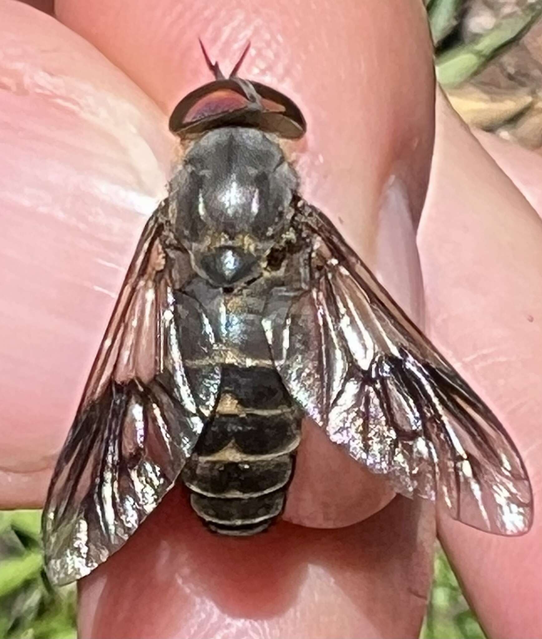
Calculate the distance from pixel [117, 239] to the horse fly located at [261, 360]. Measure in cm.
0.8 centimeters
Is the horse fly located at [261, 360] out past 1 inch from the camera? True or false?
True
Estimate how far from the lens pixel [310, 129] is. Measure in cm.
6.6 centimeters
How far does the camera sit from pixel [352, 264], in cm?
6.6 centimeters
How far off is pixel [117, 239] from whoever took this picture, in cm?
6.5 centimeters
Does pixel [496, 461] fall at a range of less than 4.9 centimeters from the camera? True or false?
False
